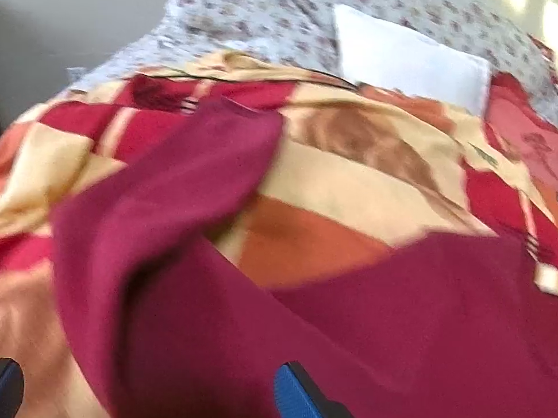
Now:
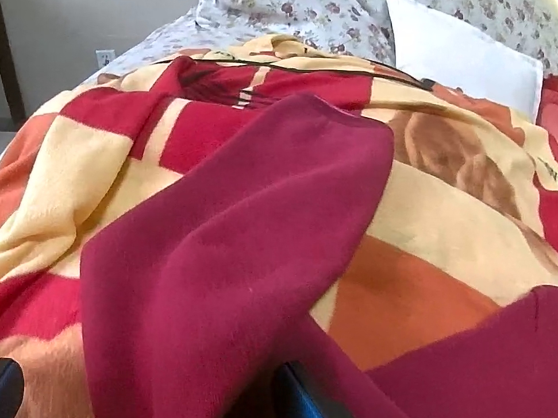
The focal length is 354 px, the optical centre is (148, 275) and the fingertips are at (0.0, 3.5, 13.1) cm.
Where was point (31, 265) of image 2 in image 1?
[15, 229]
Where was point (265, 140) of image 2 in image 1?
[190, 134]
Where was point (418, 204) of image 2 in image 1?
[315, 173]
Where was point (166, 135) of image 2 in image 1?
[119, 135]
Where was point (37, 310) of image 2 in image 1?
[19, 257]
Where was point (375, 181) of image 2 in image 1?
[265, 155]
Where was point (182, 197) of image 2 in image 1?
[126, 177]
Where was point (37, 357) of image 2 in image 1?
[19, 284]
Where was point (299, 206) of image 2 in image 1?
[206, 176]
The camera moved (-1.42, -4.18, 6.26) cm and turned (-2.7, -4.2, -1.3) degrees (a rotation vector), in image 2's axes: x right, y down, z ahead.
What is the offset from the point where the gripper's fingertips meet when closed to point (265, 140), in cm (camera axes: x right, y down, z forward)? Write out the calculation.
Match in image 1: (190, 134)
Lens distortion: too large to triangulate
Depth by eye ≈ 18.3 cm
Right of the camera ≈ 6.7 cm
Down from the camera ≈ -7.7 cm
From the fingertips = (right, down, depth) - fingertips = (6.7, -7.7, 18.3) - (0.0, 3.5, 13.1) = (6.7, -11.2, 5.2) cm
Between the fingers? no
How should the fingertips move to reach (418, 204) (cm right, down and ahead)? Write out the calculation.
Match in image 1: (315, 173)
Lens distortion: too large to triangulate
Depth by eye ≈ 15.5 cm
Right of the camera ≈ 15.3 cm
Down from the camera ≈ -4.0 cm
From the fingertips = (right, down, depth) - fingertips = (15.3, -4.0, 15.5) - (0.0, 3.5, 13.1) = (15.3, -7.5, 2.4) cm
Between the fingers? no
